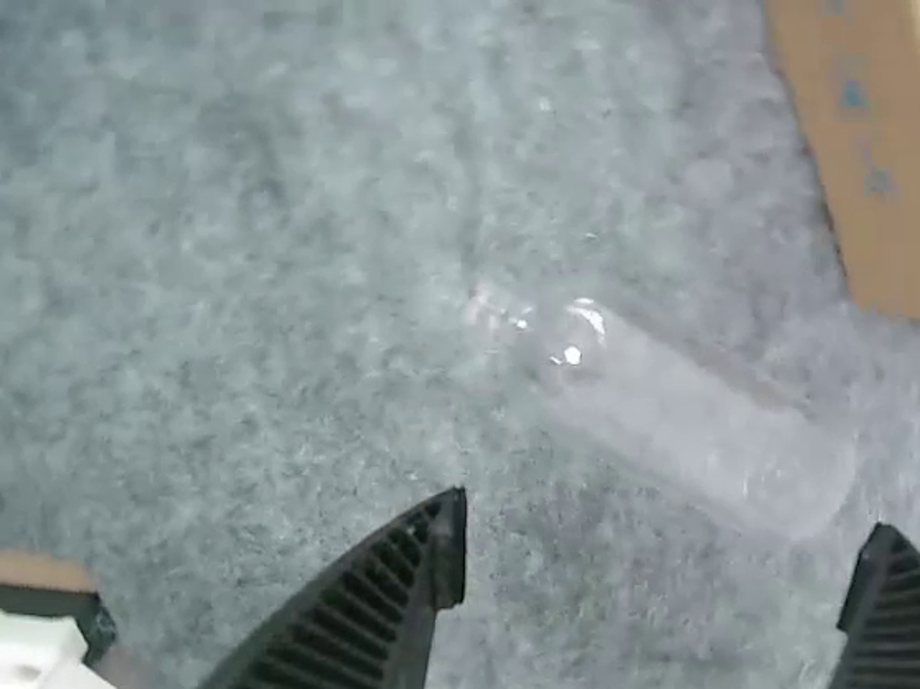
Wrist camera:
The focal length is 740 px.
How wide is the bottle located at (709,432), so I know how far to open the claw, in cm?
3.9 cm.

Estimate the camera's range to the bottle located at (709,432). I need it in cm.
23.0 cm.

